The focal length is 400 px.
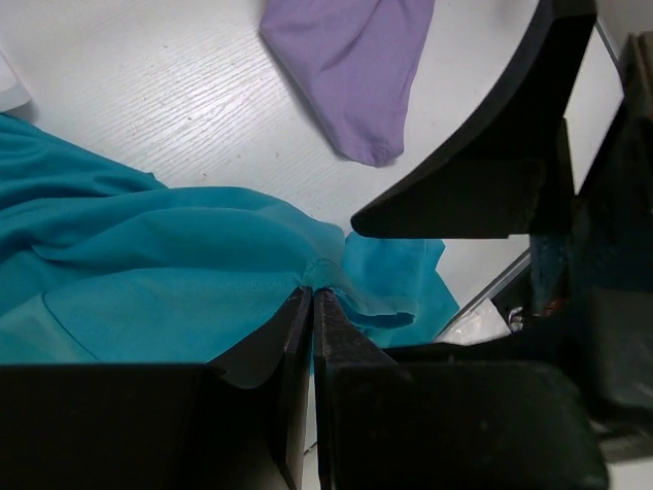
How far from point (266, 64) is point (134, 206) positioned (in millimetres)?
183

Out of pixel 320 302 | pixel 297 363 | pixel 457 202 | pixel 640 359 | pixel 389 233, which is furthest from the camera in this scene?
pixel 389 233

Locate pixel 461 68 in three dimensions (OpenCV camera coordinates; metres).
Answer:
(0.148, -0.193, 0.440)

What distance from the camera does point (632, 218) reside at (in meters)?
0.092

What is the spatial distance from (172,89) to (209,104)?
3.3 cm

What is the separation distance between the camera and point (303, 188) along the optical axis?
1.250 ft

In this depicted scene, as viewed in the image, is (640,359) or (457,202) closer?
(640,359)

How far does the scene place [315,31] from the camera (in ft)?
1.187

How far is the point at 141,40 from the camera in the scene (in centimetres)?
34.1

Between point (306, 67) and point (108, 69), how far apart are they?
0.541 ft

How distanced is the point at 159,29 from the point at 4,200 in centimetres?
18.7

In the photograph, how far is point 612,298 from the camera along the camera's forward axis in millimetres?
70

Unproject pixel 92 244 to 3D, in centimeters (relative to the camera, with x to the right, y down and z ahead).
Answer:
(-15.7, 0.0, 27.0)

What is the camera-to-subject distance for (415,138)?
0.419 metres

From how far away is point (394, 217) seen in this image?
0.174 metres

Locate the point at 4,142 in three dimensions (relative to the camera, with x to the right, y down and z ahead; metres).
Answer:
(-0.226, -0.072, 0.282)

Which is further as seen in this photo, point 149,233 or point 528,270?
point 528,270

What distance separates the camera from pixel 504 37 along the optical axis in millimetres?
458

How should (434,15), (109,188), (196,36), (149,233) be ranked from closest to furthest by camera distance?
(149,233) < (109,188) < (196,36) < (434,15)

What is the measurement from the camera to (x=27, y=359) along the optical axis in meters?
0.221

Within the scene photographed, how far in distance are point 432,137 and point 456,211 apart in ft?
0.942

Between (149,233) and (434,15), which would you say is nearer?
(149,233)

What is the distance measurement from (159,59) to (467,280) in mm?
366
